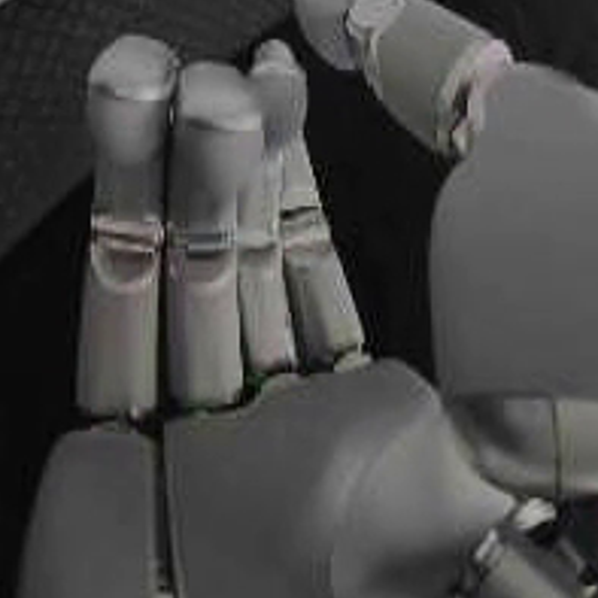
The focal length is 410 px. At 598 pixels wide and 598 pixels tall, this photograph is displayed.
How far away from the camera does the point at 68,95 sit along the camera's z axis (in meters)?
0.164

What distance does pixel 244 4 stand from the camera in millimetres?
218

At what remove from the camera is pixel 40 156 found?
177mm

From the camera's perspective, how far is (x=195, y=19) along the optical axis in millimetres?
195

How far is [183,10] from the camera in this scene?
0.183m
